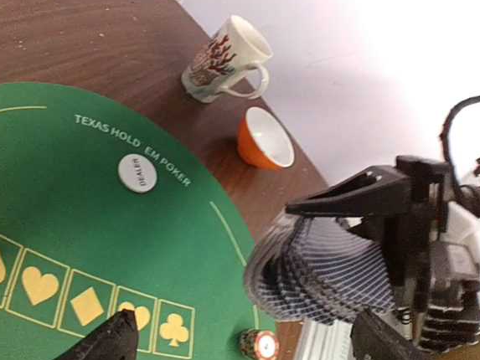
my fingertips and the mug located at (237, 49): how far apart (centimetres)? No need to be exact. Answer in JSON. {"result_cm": 38}
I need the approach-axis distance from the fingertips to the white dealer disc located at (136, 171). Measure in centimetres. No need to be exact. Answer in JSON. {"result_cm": 21}
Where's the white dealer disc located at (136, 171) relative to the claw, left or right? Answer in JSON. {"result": "left"}
